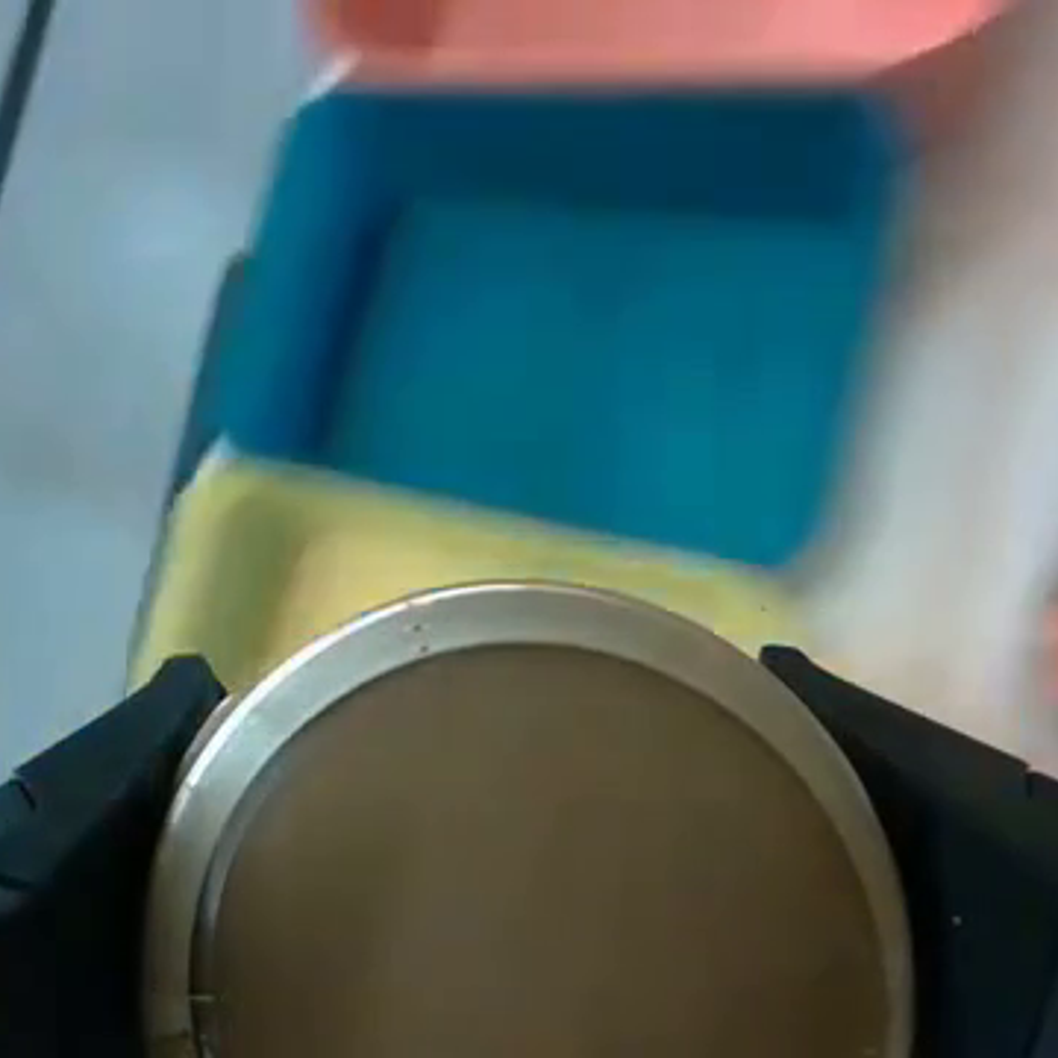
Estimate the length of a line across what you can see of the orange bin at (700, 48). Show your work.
Physical span ≈ 17.5 cm
Edges: (327, 42), (950, 42)
Apparent span = 950 - 327 = 623 px
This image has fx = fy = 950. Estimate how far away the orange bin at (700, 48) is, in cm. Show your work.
Depth = focal length * physical span / apparent span = 950 * 17.5 / 623 = 26.7 cm
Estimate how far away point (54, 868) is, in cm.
6.1
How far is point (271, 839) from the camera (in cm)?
7.4
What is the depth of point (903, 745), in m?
0.08
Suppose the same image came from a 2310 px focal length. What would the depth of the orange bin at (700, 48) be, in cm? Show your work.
Depth = focal length * physical span / apparent span = 2310 * 17.5 / 623 = 64.9 cm
